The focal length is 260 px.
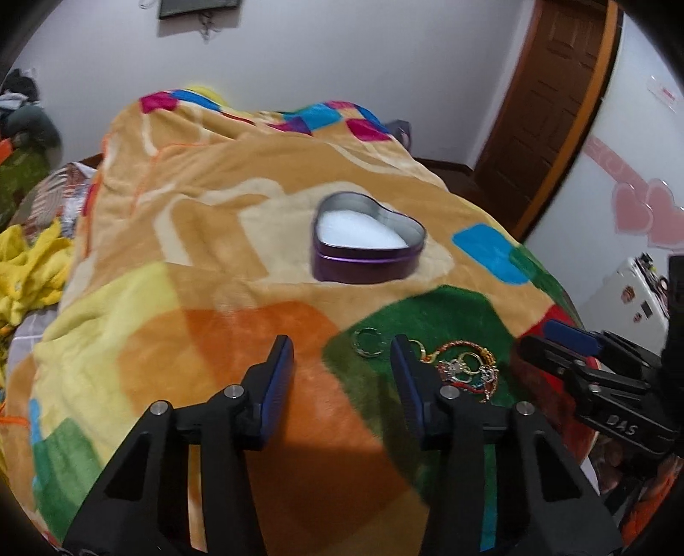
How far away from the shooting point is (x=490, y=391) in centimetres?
15.0

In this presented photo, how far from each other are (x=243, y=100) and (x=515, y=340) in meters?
1.47

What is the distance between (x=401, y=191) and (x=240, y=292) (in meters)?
0.25

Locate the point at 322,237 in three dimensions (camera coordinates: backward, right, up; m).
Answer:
(-0.217, -0.016, 0.032)

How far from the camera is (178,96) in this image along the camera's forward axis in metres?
0.42

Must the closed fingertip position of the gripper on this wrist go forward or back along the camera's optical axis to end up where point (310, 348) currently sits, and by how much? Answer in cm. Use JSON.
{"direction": "forward", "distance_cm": 2.7}

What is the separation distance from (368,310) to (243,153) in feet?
0.80

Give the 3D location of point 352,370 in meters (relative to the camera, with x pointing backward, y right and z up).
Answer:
(-0.153, 0.006, -0.057)

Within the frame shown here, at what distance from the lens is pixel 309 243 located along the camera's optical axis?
234 mm

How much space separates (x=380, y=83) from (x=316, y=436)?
65.87 inches

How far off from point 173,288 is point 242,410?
103 millimetres

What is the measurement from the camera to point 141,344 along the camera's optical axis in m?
0.10

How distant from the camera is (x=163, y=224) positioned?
19.9 centimetres

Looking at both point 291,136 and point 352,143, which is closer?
point 291,136

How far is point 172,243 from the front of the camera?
0.615ft

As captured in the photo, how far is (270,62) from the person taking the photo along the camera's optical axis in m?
0.96

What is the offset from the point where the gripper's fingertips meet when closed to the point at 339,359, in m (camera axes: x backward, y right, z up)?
(-0.026, -0.002, -0.017)

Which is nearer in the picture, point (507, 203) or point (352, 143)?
point (352, 143)

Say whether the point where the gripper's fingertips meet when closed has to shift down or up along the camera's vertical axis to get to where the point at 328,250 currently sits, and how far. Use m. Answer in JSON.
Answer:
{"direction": "up", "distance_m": 0.053}

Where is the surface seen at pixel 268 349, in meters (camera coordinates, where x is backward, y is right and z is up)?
(-0.143, -0.043, -0.042)

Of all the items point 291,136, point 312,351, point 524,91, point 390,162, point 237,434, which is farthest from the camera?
point 524,91

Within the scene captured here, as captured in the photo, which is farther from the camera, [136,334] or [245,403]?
[136,334]

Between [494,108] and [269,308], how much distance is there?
7.466 ft

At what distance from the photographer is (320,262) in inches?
7.65

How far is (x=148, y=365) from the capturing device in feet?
0.31

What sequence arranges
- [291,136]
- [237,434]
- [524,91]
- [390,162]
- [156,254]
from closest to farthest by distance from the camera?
[237,434], [156,254], [291,136], [390,162], [524,91]

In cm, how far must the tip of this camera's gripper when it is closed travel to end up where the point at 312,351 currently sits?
3.4
